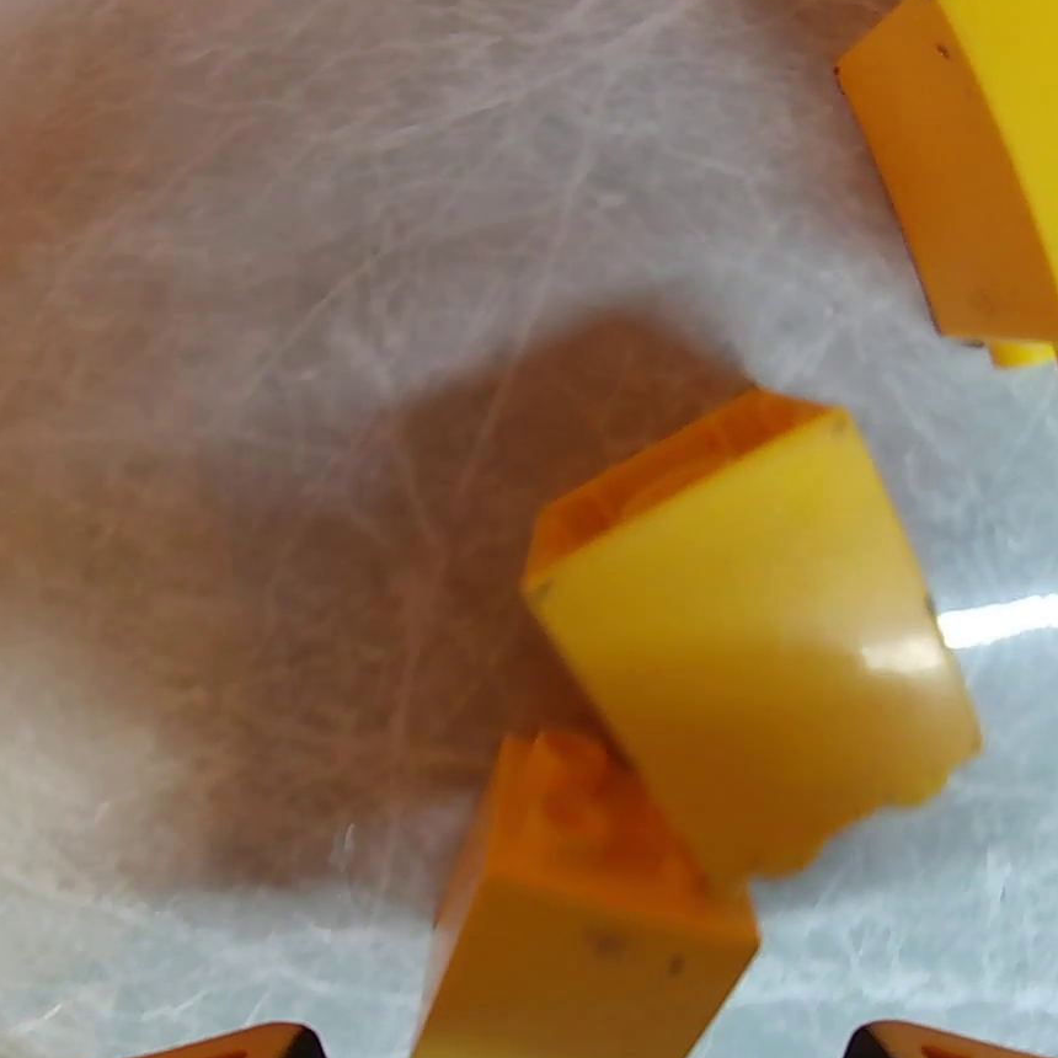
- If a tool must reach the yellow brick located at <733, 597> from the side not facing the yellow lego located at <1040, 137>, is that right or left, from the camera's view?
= left
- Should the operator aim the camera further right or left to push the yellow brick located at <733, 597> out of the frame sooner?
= left
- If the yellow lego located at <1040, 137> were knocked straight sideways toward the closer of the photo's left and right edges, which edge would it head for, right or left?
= right
